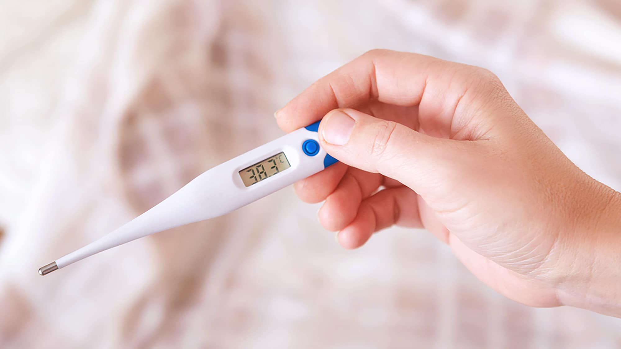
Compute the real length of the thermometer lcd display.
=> It measures roughly 1.9 cm.
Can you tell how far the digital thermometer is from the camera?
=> Around 26.9 cm.
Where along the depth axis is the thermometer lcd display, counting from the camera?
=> Approximately 27.8 cm.
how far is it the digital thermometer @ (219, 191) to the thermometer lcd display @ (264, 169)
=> Roughly 2.0 cm in a straight line.
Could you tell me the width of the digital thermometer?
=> About 1.7 cm, judging by the image.
